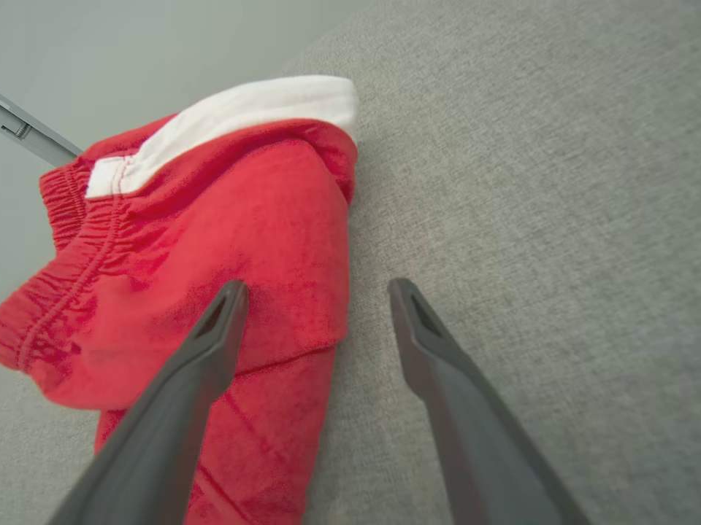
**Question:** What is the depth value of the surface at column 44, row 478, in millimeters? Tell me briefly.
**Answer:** I'd say 174 millimeters.

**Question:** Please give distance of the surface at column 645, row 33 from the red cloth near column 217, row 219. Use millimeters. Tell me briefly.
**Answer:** About 156 millimeters apart.

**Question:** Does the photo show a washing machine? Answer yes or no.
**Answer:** No

